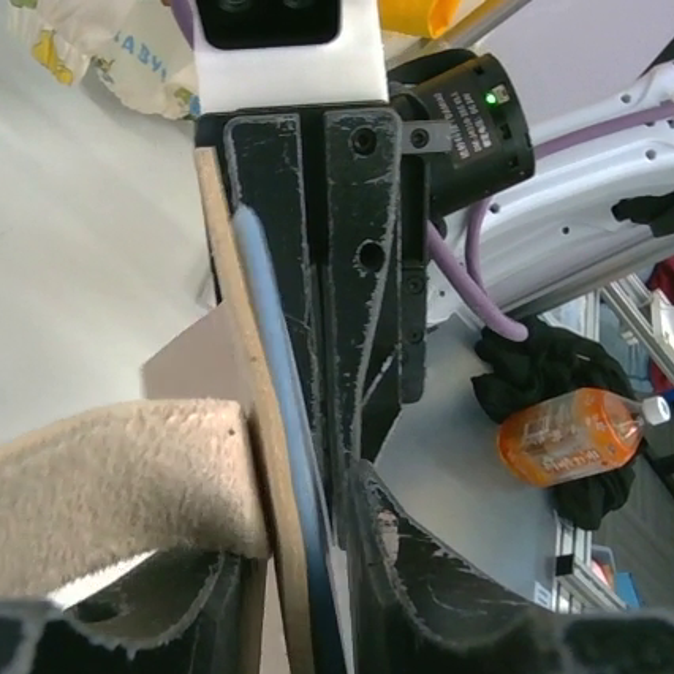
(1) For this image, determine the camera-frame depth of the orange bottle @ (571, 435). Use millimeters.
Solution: 826
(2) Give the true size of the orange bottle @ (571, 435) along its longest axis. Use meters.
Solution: 0.204
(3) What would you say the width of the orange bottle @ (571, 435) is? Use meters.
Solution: 0.100
